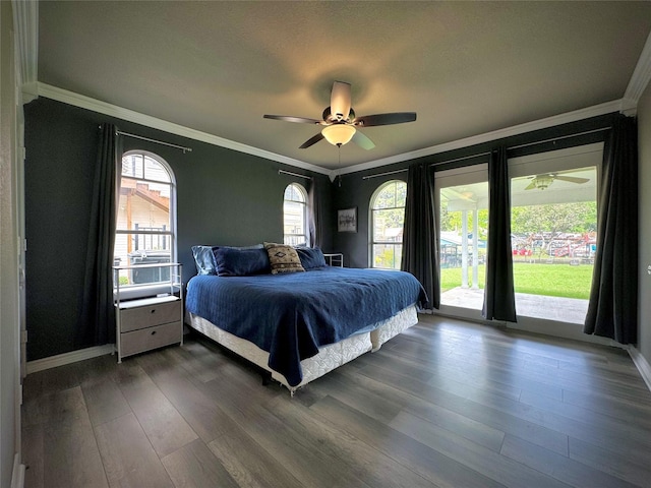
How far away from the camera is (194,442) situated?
60.8 inches

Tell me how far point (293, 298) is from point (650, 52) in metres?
3.15

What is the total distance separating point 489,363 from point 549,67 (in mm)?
2562

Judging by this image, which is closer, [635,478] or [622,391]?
[635,478]

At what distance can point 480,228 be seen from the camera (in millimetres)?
3807

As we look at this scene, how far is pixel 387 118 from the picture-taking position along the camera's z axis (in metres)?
2.32

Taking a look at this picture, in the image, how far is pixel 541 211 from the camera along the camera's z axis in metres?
3.35

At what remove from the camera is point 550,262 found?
3307 mm

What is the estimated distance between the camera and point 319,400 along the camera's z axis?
6.46 feet

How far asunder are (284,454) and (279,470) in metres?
0.10

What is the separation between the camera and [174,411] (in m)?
1.82

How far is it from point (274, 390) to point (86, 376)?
5.34ft

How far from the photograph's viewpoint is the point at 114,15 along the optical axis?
5.57 feet

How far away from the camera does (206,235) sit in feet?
11.9

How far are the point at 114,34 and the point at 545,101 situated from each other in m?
3.76

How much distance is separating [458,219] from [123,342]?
436cm

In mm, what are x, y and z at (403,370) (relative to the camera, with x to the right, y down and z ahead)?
(688, 1120, 2396)

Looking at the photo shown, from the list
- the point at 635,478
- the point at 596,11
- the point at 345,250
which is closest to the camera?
the point at 635,478

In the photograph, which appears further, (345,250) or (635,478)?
(345,250)

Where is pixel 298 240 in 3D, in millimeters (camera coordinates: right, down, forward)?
(-497, -66, 4992)

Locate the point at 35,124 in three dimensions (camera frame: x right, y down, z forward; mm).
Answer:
(-2595, -1068, 2422)

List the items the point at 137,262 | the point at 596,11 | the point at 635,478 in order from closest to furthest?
the point at 635,478 < the point at 596,11 < the point at 137,262

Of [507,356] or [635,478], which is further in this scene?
[507,356]
